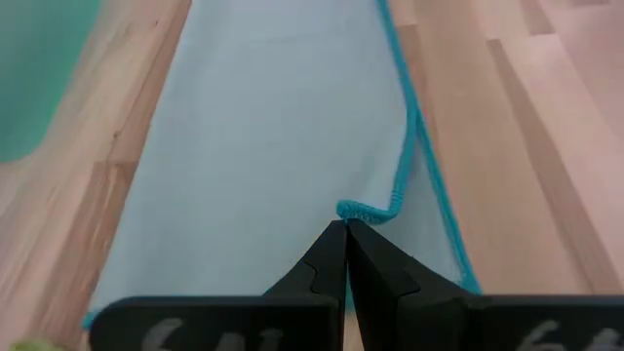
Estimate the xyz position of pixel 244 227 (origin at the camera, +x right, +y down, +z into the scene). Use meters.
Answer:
(-0.037, 0.026, 0.166)

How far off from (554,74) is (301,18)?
184 mm

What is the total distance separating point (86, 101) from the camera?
24.4cm

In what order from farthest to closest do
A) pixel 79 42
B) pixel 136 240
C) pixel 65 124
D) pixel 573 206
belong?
pixel 79 42, pixel 65 124, pixel 136 240, pixel 573 206

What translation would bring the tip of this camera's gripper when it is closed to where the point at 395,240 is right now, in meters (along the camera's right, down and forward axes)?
(0.028, 0.010, 0.041)

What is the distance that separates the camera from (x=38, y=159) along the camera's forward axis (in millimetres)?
218

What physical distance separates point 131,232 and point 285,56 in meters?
0.158

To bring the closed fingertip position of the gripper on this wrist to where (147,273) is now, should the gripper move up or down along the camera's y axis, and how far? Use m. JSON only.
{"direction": "down", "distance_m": 0.029}

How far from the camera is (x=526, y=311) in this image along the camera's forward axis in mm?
35

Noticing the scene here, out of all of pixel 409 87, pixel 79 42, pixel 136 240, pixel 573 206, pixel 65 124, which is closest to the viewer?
pixel 573 206

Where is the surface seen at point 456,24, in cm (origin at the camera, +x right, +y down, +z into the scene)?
(10.3, -11.1, 22.7)

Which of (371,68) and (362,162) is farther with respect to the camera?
(371,68)

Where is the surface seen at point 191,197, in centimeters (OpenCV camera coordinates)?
(-7.1, 1.1, 18.1)

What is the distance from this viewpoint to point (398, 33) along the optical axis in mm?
231

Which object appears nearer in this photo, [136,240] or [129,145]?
[136,240]

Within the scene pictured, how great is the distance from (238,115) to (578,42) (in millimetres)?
225

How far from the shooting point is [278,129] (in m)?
0.199

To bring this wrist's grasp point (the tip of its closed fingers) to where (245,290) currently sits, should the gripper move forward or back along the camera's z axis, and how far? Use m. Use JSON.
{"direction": "forward", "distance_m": 0.039}

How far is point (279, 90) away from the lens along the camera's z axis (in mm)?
218

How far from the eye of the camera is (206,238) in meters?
0.166

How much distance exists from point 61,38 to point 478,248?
1.210ft

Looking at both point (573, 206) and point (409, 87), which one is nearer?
point (573, 206)

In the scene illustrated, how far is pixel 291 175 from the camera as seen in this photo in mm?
179

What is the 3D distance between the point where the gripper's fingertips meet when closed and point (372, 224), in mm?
48

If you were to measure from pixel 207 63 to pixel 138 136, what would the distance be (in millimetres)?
77

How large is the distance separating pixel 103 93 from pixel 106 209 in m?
0.113

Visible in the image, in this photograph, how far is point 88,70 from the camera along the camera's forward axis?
0.266 meters
